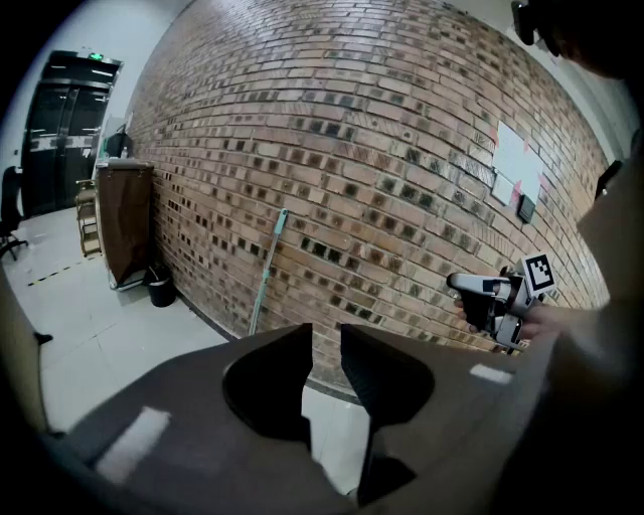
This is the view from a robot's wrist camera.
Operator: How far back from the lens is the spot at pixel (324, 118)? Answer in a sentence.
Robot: From the viewpoint of this photo, the spot at pixel (324, 118) is 432 mm away.
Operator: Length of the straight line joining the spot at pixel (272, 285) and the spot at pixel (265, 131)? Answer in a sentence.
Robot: Taking depth into account, the spot at pixel (272, 285) and the spot at pixel (265, 131) are 674 mm apart.
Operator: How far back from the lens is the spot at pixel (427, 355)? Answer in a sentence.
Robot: The camera is separated from the spot at pixel (427, 355) by 42 mm.
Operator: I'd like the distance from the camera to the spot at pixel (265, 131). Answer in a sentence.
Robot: The estimated depth of the spot at pixel (265, 131) from the camera is 494 mm.
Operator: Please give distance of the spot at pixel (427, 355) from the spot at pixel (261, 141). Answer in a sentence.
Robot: The straight-line distance between the spot at pixel (427, 355) and the spot at pixel (261, 141) is 747 mm.
